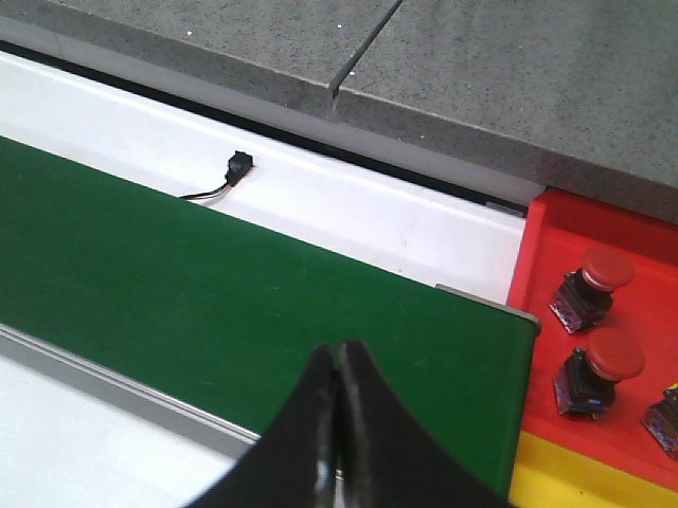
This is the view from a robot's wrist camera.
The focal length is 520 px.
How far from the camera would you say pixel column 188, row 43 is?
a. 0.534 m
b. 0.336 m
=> a
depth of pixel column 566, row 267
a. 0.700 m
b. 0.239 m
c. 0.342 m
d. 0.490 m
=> d
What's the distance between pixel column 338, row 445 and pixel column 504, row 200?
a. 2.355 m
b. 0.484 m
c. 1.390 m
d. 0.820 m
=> b
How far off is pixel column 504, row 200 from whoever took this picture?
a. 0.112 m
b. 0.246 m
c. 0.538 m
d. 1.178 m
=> c
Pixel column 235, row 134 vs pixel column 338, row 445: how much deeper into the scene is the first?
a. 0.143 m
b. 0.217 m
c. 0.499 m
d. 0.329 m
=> c
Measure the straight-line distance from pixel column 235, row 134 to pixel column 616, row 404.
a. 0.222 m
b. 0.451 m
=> b
